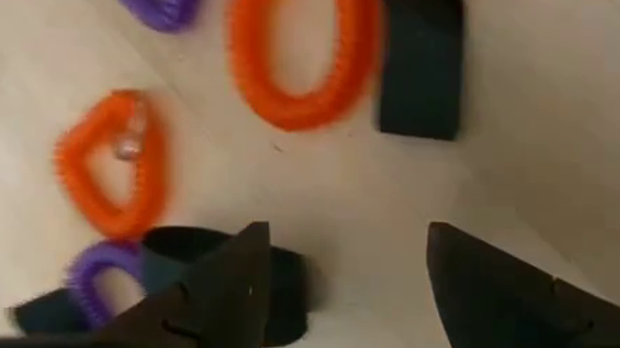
Question: I'd like to know the distance between pixel (298, 206) and pixel (276, 64). I need it in cm. Tell me briefly.
Answer: The distance separating pixel (298, 206) and pixel (276, 64) is roughly 4.1 centimeters.

Question: Camera-wise, pixel (414, 143) or pixel (133, 7), which is closer? Tell me briefly.
Answer: Looking at pixel (414, 143) and pixel (133, 7), the camera sits closer to pixel (414, 143).

Question: Depth to pixel (217, 252), please. I need it in cm. Tell me briefly.
Answer: From the lens, pixel (217, 252) is about 8.5 centimeters away.

Question: Find the depth of pixel (276, 64). I need it in cm. Tell me briefly.
Answer: The distance from the camera to pixel (276, 64) is 12.9 centimeters.

Question: depth of pixel (153, 78) relative to pixel (384, 95), how much more
I need it in cm. Tell me briefly.
Answer: Measured from the camera, pixel (153, 78) sits behind pixel (384, 95) by 3.6 centimeters.

Question: distance camera pixel (298, 206)
I need it in cm. Tell me briefly.
Answer: Pixel (298, 206) lies at roughly 13.4 centimeters from the camera.

Question: Calculate the distance from pixel (133, 7) to pixel (414, 143). I need it in cm. Tell me briefly.
Answer: Between pixel (133, 7) and pixel (414, 143), the distance is 9.9 centimeters.

